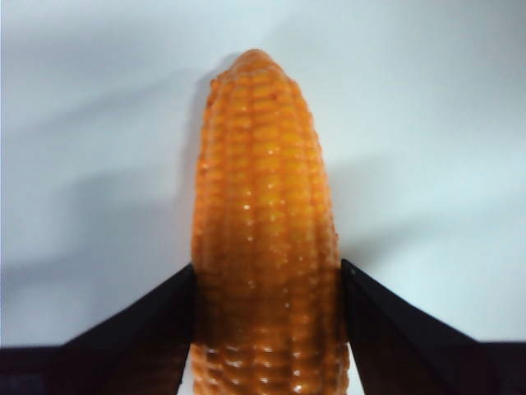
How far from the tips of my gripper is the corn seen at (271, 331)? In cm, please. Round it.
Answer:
About 3 centimeters
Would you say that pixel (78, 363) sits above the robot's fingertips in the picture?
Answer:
No
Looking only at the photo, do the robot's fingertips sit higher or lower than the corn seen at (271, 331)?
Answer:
Higher
